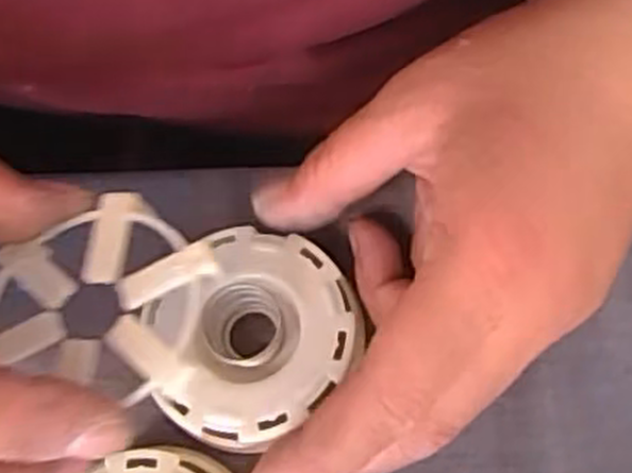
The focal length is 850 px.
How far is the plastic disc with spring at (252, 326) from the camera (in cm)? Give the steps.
Edge pixels: (322, 249), (177, 427)
Actual size ≈ 7.0 cm
Size in pixels = √((322 − 177)² + (427 − 249)²) = 230 px
Depth = focal length × actual size ÷ size in pixels = 850 × 7.0 ÷ 230 = 25.9 cm
